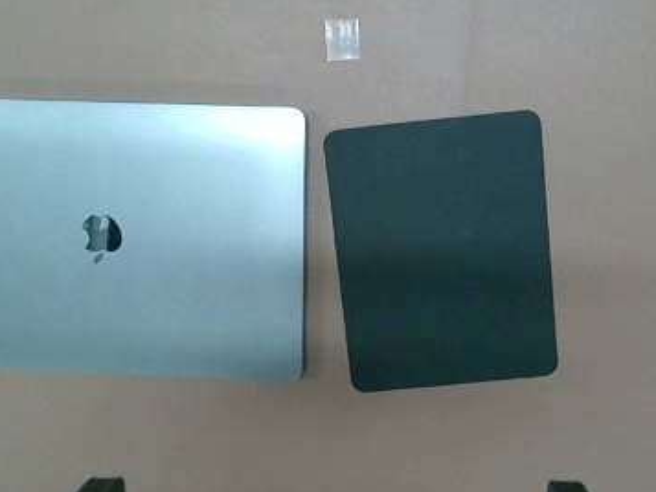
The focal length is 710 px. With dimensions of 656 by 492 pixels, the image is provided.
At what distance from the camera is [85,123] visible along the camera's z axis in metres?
0.54

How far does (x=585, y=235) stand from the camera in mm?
530

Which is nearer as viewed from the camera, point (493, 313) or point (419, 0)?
point (419, 0)

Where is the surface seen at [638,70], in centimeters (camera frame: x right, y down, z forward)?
(22.9, -12.9, 50.4)

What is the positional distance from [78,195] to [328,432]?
268mm

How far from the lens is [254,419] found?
0.58 m

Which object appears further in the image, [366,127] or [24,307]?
[24,307]

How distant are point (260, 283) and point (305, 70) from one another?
16.5 cm

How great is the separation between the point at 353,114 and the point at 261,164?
78mm

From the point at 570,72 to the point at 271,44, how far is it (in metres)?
0.22

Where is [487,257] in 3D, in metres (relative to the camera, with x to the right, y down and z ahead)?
(0.123, 0.009, 0.539)

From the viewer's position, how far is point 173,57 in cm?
53.8

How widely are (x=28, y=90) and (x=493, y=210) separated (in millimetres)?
364

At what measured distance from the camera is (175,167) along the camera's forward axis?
542 mm

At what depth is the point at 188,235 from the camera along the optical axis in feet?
1.81

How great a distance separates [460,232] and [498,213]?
0.106ft

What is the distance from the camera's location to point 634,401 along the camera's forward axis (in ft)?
1.80

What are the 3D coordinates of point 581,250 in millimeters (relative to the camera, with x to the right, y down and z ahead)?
(194, 3, 532)

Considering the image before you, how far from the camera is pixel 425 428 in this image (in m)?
0.57

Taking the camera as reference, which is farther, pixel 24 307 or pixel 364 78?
pixel 24 307

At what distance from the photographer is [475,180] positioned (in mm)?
530
